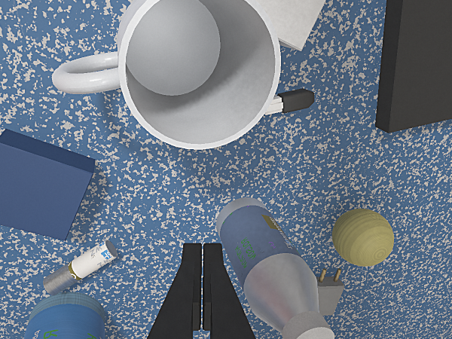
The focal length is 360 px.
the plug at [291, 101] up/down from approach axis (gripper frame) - up by 3.6 cm
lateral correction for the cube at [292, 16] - right
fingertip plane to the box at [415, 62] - 19.3 cm
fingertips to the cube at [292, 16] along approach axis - 13.6 cm
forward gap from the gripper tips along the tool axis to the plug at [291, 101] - 18.1 cm
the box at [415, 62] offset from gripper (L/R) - right by 17.4 cm
